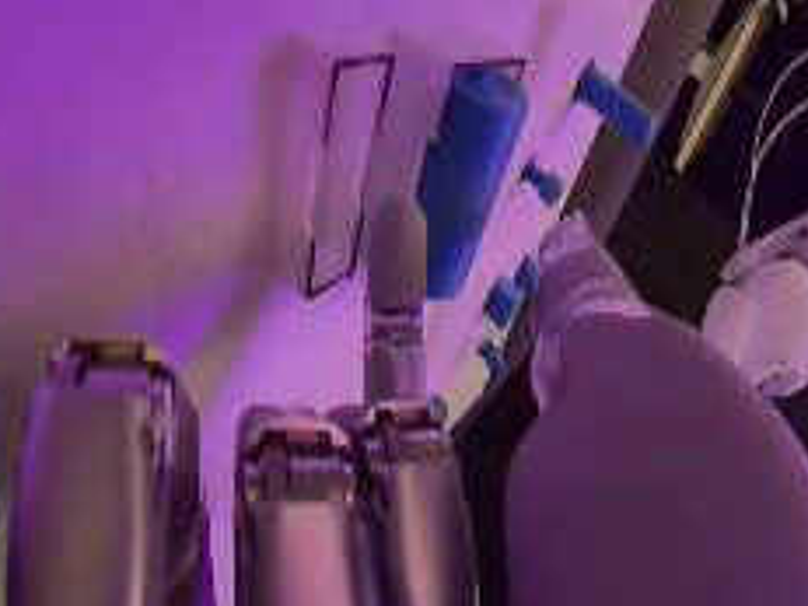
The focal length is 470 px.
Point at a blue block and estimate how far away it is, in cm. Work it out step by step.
Position in the image: (473, 166)
Edges: (426, 163), (502, 188)
Apparent size = √((502 - 426)² + (188 - 163)²) = 80 px
Real size ≈ 2.4 cm
Depth = focal length · real size / apparent size = 470 · 2.4 / 80 = 14.1 cm
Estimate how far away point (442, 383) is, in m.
0.336
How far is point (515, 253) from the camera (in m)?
0.306
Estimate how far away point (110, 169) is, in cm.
6.9
